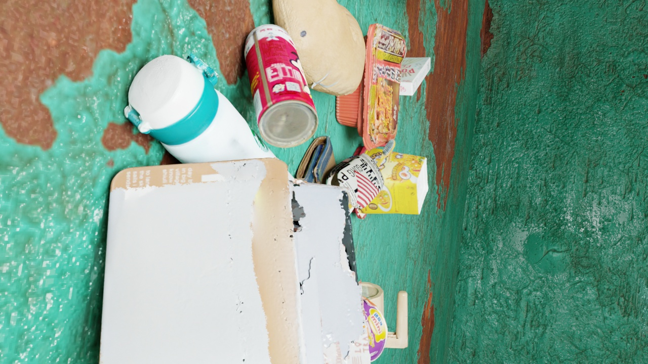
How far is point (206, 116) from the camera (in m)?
0.389
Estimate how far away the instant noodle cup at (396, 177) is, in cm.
81.6
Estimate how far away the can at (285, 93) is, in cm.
44.6
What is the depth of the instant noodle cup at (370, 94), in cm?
74.9
